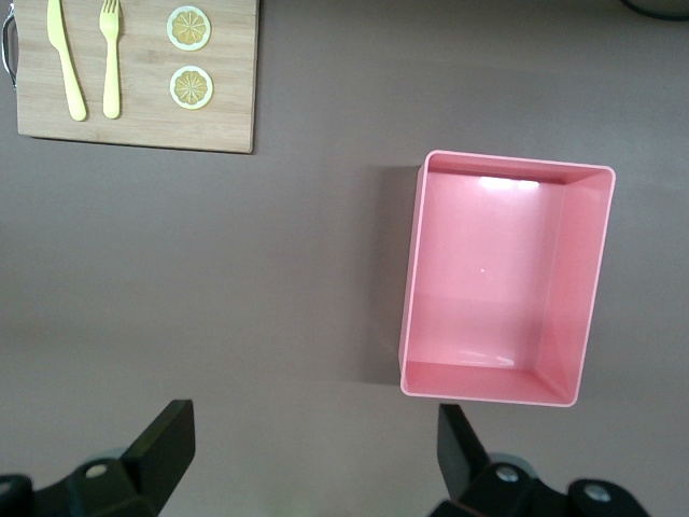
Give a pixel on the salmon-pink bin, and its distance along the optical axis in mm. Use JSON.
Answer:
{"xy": [502, 280], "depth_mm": 631}

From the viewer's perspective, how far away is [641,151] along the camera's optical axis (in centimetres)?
60.5

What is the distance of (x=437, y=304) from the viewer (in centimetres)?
63.5

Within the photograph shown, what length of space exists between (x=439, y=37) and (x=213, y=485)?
771 mm

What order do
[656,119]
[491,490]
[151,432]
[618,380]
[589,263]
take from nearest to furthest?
[491,490] → [151,432] → [589,263] → [656,119] → [618,380]

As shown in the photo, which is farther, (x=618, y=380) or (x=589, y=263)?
(x=618, y=380)

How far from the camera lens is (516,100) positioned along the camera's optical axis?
23.41 inches

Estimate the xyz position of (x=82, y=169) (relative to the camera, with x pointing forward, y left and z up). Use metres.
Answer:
(0.605, 0.388, 0.133)

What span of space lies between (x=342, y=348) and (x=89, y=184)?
1.471ft

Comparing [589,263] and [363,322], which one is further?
[363,322]

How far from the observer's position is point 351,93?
59.2 centimetres

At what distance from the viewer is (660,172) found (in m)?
0.61

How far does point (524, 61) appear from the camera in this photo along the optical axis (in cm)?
58.7

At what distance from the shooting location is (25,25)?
57.2 cm

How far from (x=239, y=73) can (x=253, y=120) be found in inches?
2.56

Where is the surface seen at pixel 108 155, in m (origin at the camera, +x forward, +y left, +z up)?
(0.602, 0.348, 0.152)

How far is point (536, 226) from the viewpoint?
62.0cm

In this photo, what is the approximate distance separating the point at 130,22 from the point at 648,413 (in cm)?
97.5
